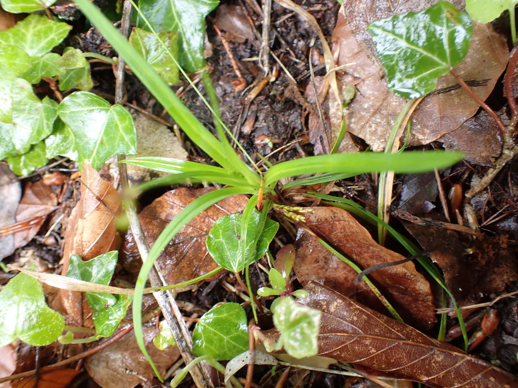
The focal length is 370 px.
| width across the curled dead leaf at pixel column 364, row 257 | 0.029 m. |
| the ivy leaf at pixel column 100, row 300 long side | 0.038 m. |
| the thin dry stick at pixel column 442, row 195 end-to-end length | 0.028 m. |
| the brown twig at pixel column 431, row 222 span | 0.047 m. |
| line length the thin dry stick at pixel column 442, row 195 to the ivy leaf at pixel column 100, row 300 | 0.177 m. |
